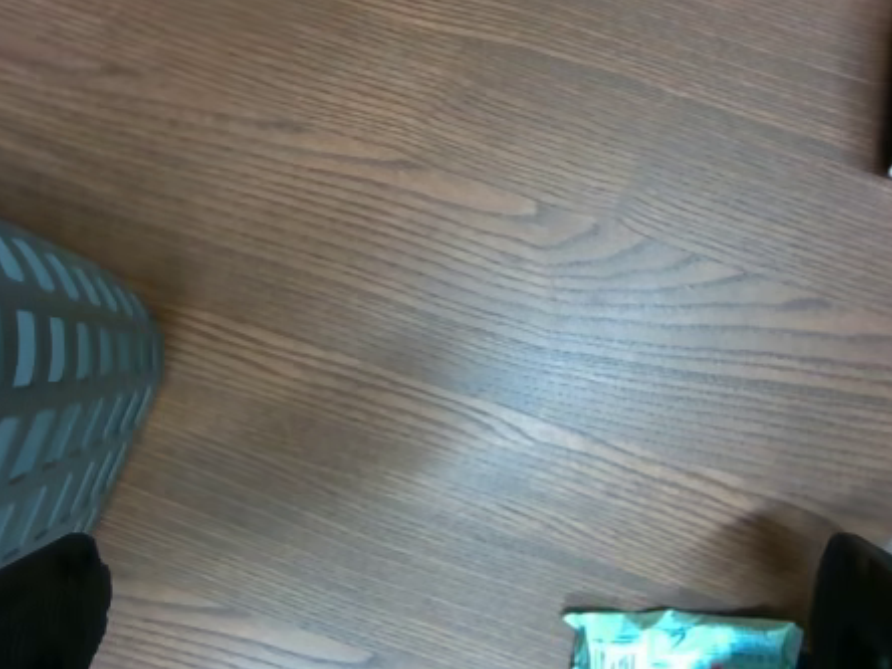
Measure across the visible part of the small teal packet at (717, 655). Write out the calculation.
Physical size ≈ 12.2 cm
Edges: (575, 655), (798, 655)
Size in pixels = 798 − 575 = 223 px
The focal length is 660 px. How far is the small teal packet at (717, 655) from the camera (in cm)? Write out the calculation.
Distance = focal length × physical size / size in pixels = 660 × 12.2 / 223 = 36.1 cm
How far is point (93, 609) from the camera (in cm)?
9.1
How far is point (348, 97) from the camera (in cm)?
38.8
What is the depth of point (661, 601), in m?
0.385
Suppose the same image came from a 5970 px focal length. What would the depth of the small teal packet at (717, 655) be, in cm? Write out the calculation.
Distance = focal length × physical size / size in pixels = 5970 × 12.2 / 223 = 326.6 cm
